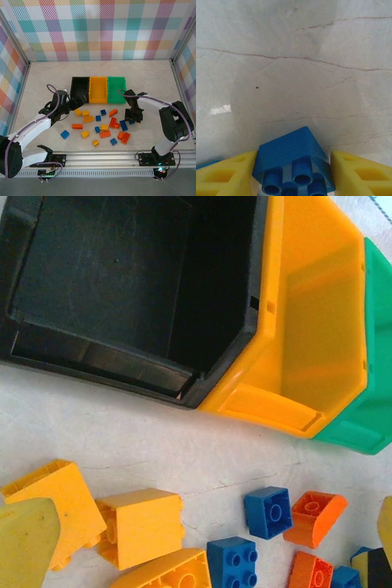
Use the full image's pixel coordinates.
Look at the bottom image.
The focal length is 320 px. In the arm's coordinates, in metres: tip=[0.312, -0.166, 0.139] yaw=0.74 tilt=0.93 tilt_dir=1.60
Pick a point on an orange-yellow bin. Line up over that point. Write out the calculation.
Orange-yellow bin: at (309, 318)
Spot straight below the gripper: (97, 490)
Offset right in the image ≈ 0.184 m
Offset up in the image ≈ 0.141 m
Image right, in the arm's axes = (cos(yaw), sin(yaw)) = (cos(0.74), sin(0.74)) = (0.738, 0.674)
Image up, in the arm's axes = (-sin(yaw), cos(yaw)) = (-0.674, 0.738)
Move = offset right × image right + offset up × image up = 0.184 × (0.738, 0.674) + 0.141 × (-0.674, 0.738) = (0.041, 0.228) m
Target = tip + move = (0.312, -0.166) + (0.041, 0.228) = (0.353, 0.062) m
Distance to move = √(0.041² + 0.228²) = 0.232 m
Already lined up (within 0.02 m)? 0.232 ≥ 0.02, so no
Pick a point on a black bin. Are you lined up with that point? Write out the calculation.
Black bin: at (114, 286)
Spot straight below the gripper: (97, 490)
Offset right in the image ≈ 0.013 m
Offset up in the image ≈ 0.127 m
Image right, in the arm's axes = (cos(yaw), sin(yaw)) = (cos(0.74), sin(0.74)) = (0.738, 0.674)
Image up, in the arm's axes = (-sin(yaw), cos(yaw)) = (-0.674, 0.738)
Move = offset right × image right + offset up × image up = 0.013 × (0.738, 0.674) + 0.127 × (-0.674, 0.738) = (-0.076, 0.102) m
Target = tip + move = (0.312, -0.166) + (-0.076, 0.102) = (0.236, -0.064) m
Distance to move = √((-0.076)² + 0.102²) = 0.127 m
Lined up (within 0.02 m)? 0.127 ≥ 0.02, so no
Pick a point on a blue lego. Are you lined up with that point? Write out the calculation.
Blue lego: at (267, 511)
Spot straight below the gripper: (97, 490)
Offset right in the image ≈ 0.139 m
Offset up in the image ≈ -0.026 m
Image right, in the arm's axes = (cos(yaw), sin(yaw)) = (cos(0.74), sin(0.74)) = (0.738, 0.674)
Image up, in the arm's axes = (-sin(yaw), cos(yaw)) = (-0.674, 0.738)
Move = offset right × image right + offset up × image up = 0.139 × (0.738, 0.674) + (-0.026) × (-0.674, 0.738) = (0.120, 0.074) m
Target = tip + move = (0.312, -0.166) + (0.120, 0.074) = (0.432, -0.092) m
Distance to move = √(0.120² + 0.074²) = 0.141 m
Lined up (within 0.02 m)? 0.141 ≥ 0.02, so no
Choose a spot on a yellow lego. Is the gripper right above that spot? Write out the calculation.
Yellow lego: at (141, 527)
Spot straight below the gripper: (97, 490)
Offset right in the image ≈ 0.026 m
Offset up in the image ≈ -0.021 m
Image right, in the arm's axes = (cos(yaw), sin(yaw)) = (cos(0.74), sin(0.74)) = (0.738, 0.674)
Image up, in the arm's axes = (-sin(yaw), cos(yaw)) = (-0.674, 0.738)
Move = offset right × image right + offset up × image up = 0.026 × (0.738, 0.674) + (-0.021) × (-0.674, 0.738) = (0.033, 0.002) m
Target = tip + move = (0.312, -0.166) + (0.033, 0.002) = (0.345, -0.164) m
Distance to move = √(0.033² + 0.002²) = 0.033 m
Lined up (within 0.02 m)? 0.033 ≥ 0.02, so no
